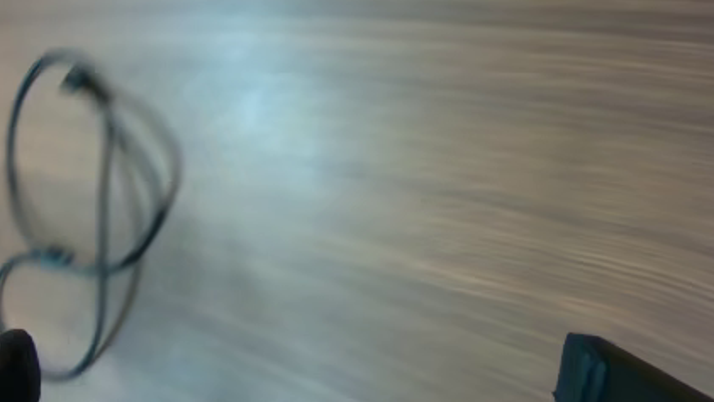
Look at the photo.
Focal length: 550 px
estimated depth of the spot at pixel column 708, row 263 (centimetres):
27.6
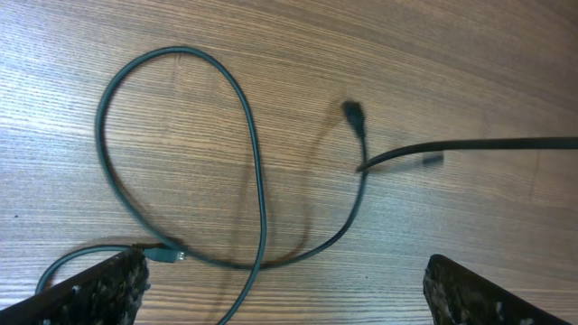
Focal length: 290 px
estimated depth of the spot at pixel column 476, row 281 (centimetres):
7.3
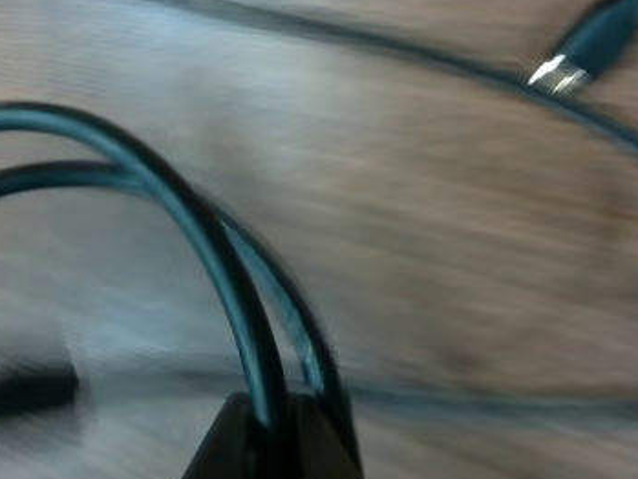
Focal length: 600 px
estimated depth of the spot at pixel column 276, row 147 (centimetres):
21.2
